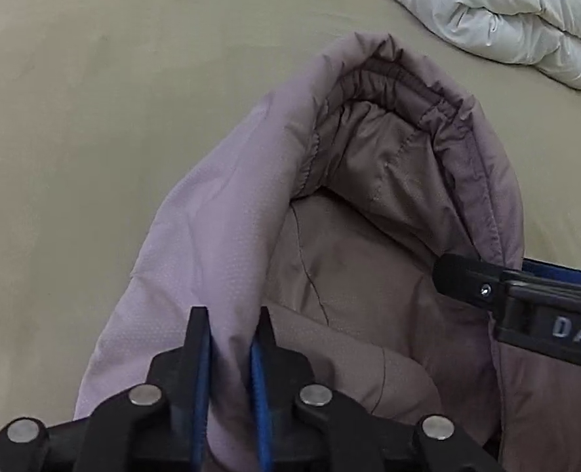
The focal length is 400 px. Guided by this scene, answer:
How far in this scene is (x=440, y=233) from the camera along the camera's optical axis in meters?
0.23

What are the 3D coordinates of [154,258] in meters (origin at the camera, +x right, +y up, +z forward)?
(-0.055, -0.010, 0.157)

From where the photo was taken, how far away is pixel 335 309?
21.6 centimetres

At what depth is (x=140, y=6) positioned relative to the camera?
1.313 ft

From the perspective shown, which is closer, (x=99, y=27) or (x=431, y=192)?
(x=431, y=192)

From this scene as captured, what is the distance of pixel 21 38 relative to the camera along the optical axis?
30.6 centimetres

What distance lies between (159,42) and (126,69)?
63 millimetres

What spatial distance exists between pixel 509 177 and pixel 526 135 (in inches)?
12.51

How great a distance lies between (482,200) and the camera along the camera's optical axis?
0.681 feet

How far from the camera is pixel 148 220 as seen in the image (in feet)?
0.72

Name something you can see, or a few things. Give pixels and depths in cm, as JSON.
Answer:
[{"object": "mauve padded jacket", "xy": [225, 245], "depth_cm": 12.9}, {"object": "beige sheet", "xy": [29, 151], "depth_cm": 22.3}]

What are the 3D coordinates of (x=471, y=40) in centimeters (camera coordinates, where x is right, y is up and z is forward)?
(29.8, 29.5, 53.5)

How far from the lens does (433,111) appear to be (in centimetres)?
20.6

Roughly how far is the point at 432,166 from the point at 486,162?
0.03m

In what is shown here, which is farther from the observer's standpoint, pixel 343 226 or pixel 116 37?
pixel 116 37

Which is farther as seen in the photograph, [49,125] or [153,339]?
[49,125]

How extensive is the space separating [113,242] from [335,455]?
0.579ft

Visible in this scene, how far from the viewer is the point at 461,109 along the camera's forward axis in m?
0.20
